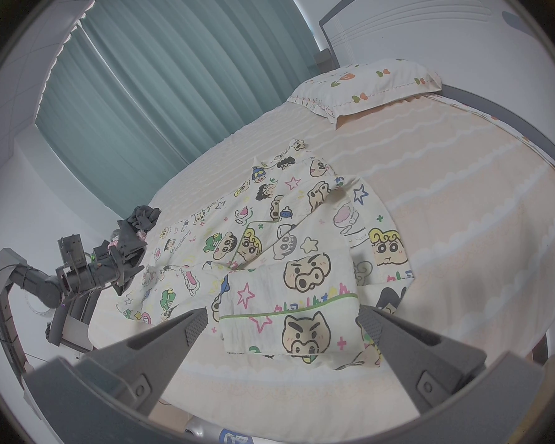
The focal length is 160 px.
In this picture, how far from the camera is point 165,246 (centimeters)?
Point 165,246 sits about 43.4 cm away.
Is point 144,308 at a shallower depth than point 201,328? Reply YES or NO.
NO
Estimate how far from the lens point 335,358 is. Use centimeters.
Maybe 10.1 cm.
